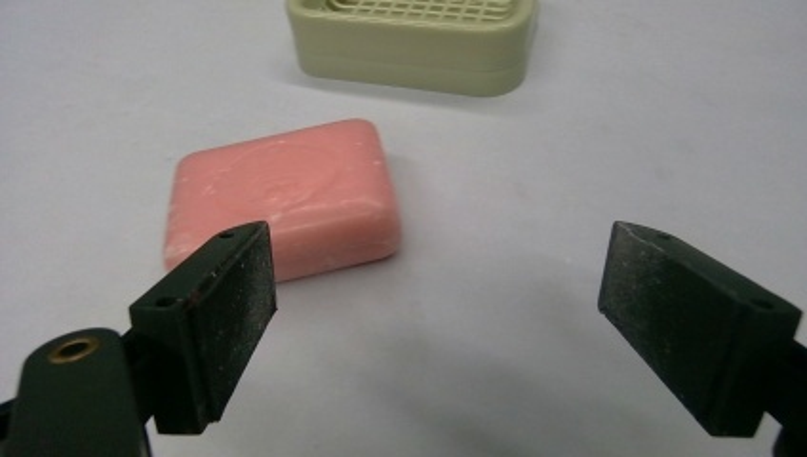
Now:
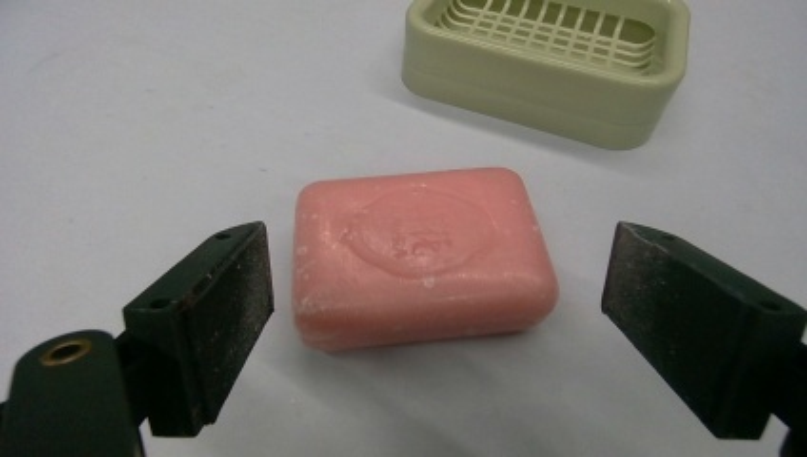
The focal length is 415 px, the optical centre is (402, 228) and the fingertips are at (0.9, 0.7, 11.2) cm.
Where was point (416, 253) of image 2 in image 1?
[267, 196]
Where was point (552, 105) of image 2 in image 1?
[423, 64]
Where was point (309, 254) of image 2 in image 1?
[177, 209]
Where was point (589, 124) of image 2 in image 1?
[459, 76]
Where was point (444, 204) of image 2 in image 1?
[297, 154]
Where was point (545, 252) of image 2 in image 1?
[387, 182]
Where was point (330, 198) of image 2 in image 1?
[200, 164]
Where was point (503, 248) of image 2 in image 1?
[343, 181]
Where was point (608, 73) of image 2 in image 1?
[467, 26]
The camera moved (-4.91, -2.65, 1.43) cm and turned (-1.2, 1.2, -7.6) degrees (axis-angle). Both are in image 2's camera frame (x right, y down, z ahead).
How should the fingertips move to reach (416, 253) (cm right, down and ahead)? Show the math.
Same point in image 1: (267, 196)
Lens distortion: small
Corrected for the turn = (267, 196) rotated by (1.2, -1.2, 7.6) degrees = (263, 169)
Parallax in x = 263 - 416 = -153 px
Pixels from centre = 263 - 402 = -139 px
Depth = (focal length * move right - pixels from centre * move ahead) / parallax = (415 * (-4.91) - (-139) * 1.43) / (-153) = (-2037.65 - (-198.77)) / (-153) = -1838.88 / (-153) = 12.0 cm
Right of the camera = (x - centre x) * depth / focal length = (416 - 402) * 12.0 / 415 = 0.4 cm
Down from the camera = (y - centre y) * depth / focal length = (253 - 228) * 12.0 / 415 = 0.7 cm
Offset = (right, down, depth) - fingertips = (0.4, 0.7, 12.0) - (0.9, 0.7, 11.2) = (-0.5, 0.0, 0.8) cm
If I closed now, would that point be between the fingertips? maybe
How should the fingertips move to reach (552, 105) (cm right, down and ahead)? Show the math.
Same point in image 1: (423, 64)
Lens distortion: small
Corrected for the turn = (423, 64) rotated by (1.2, -1.2, 7.6) degrees = (437, 58)
Parallax in x = 437 - 552 = -115 px
Pixels from centre = 437 - 402 = 35 px
Depth = (focal length * move right - pixels from centre * move ahead) / parallax = (415 * (-4.91) - 35 * 1.43) / (-115) = (-2037.65 - 50.05) / (-115) = -2087.7 / (-115) = 18.2 cm
Right of the camera = (x - centre x) * depth / focal length = (552 - 402) * 18.2 / 415 = 6.6 cm
Down from the camera = (y - centre y) * depth / focal length = (105 - 228) * 18.2 / 415 = -5.4 cm
Offset = (right, down, depth) - fingertips = (6.6, -5.4, 18.2) - (0.9, 0.7, 11.2) = (5.7, -6.1, 7.0) cm
If I closed now, would that point be between the fingertips? no
